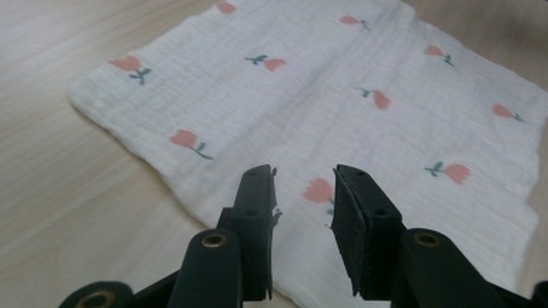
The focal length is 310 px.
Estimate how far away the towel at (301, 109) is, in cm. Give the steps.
Actual size ≈ 27.8 cm
Edge pixels: (182, 21), (518, 270)
Apparent size = √((518 - 182)² + (270 - 21)²) = 418 px
Distance = focal length · actual size / apparent size = 310 · 27.8 / 418 = 20.6 cm
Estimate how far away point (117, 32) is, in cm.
21.9
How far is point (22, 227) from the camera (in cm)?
14.1
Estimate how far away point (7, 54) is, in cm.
19.1
